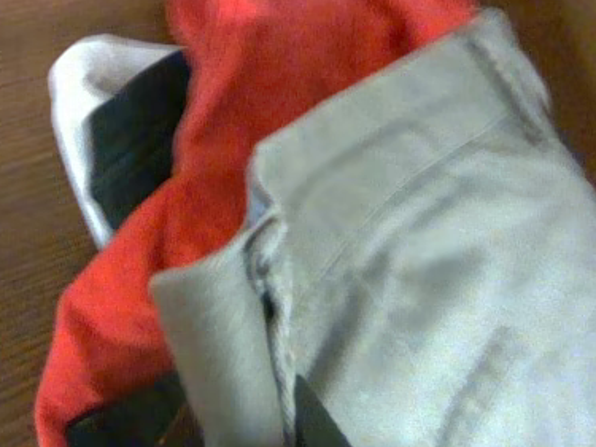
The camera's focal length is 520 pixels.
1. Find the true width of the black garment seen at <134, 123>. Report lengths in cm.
3.1 centimeters
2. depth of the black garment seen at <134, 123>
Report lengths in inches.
7.3 inches
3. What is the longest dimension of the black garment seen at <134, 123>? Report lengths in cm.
5.1 centimeters
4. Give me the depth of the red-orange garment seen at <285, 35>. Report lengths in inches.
7.8 inches
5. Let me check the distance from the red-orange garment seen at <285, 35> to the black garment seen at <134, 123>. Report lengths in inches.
2.7 inches
